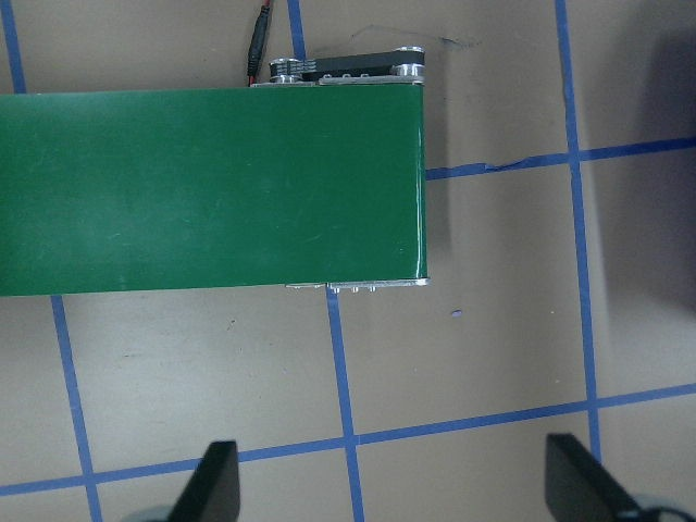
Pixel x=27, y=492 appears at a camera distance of 46.4cm.
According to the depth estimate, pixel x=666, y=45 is 46.2cm from the camera.
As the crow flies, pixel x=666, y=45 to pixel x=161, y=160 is 45.8cm.
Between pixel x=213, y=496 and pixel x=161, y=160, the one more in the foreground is pixel x=213, y=496.
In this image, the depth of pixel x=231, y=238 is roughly 38.2cm.
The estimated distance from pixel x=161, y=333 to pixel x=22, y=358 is 12.6cm.
